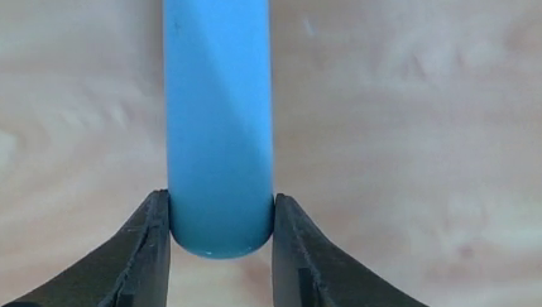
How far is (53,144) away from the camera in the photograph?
0.209 metres

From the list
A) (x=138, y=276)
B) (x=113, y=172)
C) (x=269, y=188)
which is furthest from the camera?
(x=113, y=172)

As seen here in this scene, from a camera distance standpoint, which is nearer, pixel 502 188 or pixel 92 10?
pixel 92 10

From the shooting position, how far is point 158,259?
0.312 feet

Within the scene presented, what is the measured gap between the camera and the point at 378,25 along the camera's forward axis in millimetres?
199

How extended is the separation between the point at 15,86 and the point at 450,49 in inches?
6.40

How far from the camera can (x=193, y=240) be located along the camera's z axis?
5.47 inches

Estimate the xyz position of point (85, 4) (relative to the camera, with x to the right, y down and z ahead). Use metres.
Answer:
(-0.065, -0.052, 0.186)

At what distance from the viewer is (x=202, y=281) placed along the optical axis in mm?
247

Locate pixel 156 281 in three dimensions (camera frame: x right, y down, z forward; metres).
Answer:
(-0.018, 0.020, 0.086)

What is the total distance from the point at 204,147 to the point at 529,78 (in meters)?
0.142

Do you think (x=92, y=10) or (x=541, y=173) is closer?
(x=92, y=10)

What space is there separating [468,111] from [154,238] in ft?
0.503

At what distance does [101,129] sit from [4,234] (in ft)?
0.223

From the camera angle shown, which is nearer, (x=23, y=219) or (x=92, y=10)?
(x=92, y=10)

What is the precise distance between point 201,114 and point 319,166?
9.7 centimetres

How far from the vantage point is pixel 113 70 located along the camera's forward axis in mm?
197

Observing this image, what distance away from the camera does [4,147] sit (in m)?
0.208

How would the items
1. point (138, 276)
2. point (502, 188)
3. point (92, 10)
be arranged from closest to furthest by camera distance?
point (138, 276) → point (92, 10) → point (502, 188)

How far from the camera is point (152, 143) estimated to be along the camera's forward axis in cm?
21.3

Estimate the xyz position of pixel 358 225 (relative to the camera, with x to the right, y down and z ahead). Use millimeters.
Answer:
(37, 31, 240)

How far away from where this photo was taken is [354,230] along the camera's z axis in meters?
0.241

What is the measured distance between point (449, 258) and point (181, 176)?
15.9 cm
